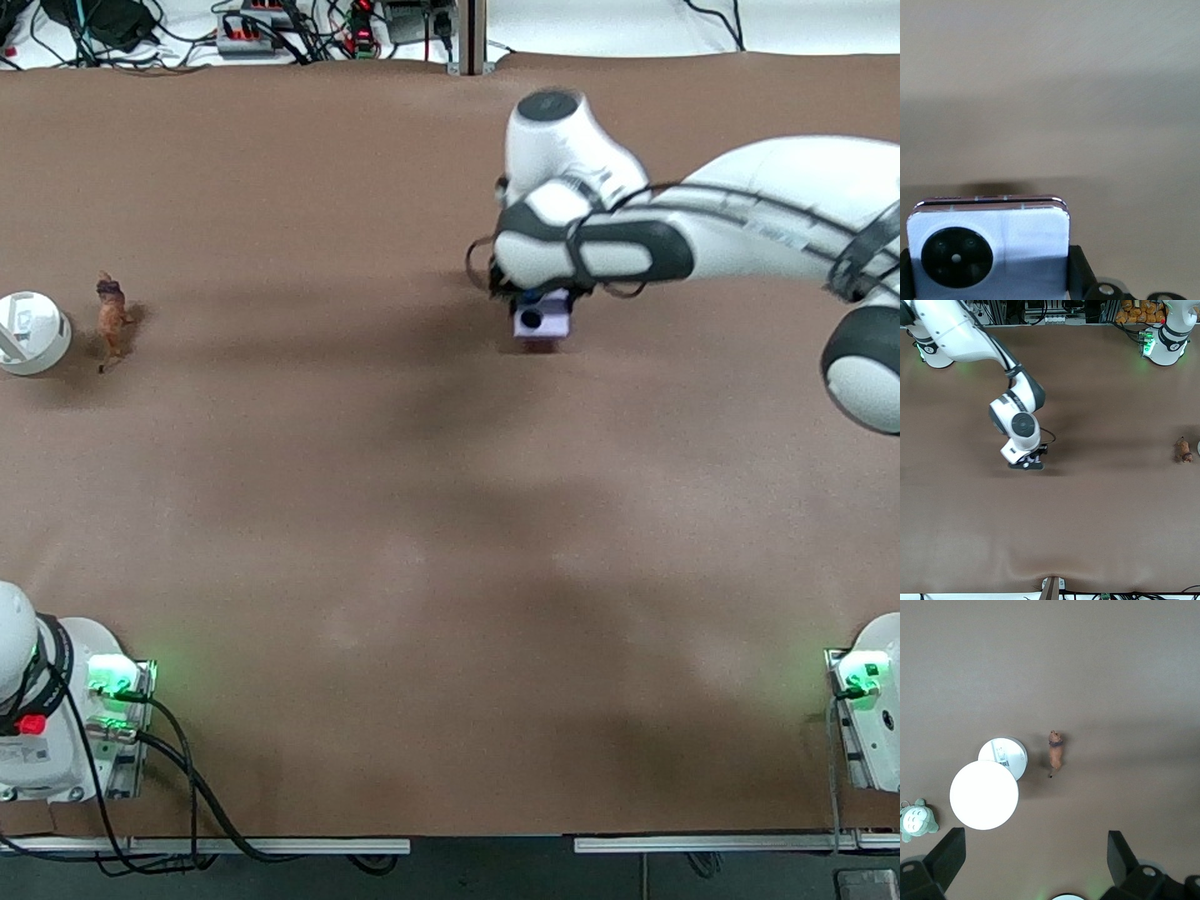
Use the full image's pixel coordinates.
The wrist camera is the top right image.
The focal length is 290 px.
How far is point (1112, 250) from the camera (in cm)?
18.9
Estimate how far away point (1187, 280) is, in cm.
19.8
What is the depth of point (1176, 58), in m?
0.163
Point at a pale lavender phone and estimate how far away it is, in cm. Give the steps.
Position in the image: (990, 249)
Edge pixels: (912, 260), (1066, 260)
Size in the image = 1066 - 912 = 154 px
Real size: about 6.9 cm
Distance = focal length * real size / size in the image = 290 * 6.9 / 154 = 13.0 cm
